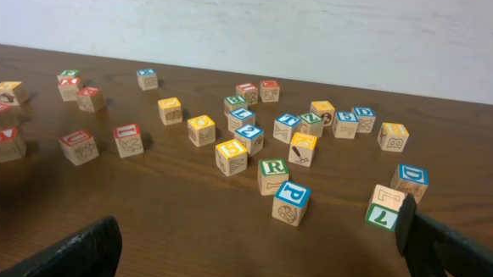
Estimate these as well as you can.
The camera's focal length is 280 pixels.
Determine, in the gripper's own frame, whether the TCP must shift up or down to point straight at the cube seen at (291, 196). Down
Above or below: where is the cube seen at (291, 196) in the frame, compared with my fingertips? Above
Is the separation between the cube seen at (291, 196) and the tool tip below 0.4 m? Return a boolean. True
